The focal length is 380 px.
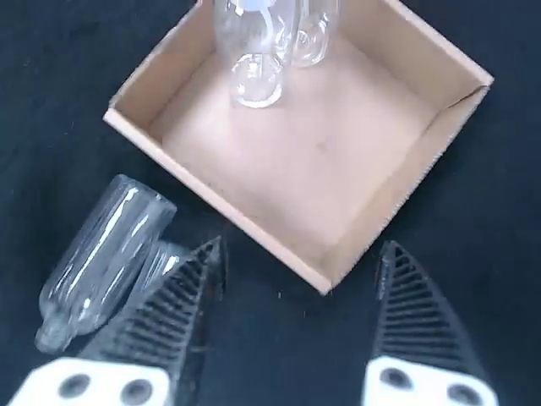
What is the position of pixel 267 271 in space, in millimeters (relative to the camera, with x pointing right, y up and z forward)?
(1, -47, 254)

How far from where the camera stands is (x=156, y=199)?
226mm

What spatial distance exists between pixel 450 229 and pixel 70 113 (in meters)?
0.265

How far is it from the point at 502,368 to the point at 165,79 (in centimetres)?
28.4

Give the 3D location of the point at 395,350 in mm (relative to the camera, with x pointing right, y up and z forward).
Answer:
(28, -32, 83)

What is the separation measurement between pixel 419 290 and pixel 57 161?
0.793 ft

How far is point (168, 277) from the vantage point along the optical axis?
0.105 meters

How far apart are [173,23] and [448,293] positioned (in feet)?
0.846

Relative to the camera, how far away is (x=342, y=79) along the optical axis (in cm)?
26.1

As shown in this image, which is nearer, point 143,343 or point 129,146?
point 143,343

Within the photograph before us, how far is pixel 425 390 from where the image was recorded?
0.071 m

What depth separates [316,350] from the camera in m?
0.251

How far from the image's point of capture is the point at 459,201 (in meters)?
0.258

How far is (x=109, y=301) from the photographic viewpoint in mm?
228

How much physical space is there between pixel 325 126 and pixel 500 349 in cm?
18.7

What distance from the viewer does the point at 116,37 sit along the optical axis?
261 mm

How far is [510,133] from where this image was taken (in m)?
0.261

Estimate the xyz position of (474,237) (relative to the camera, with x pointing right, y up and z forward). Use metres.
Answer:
(0.138, -0.025, 0.256)

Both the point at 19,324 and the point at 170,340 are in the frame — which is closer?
the point at 170,340

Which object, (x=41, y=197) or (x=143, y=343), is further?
(x=41, y=197)

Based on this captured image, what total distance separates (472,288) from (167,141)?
0.224m
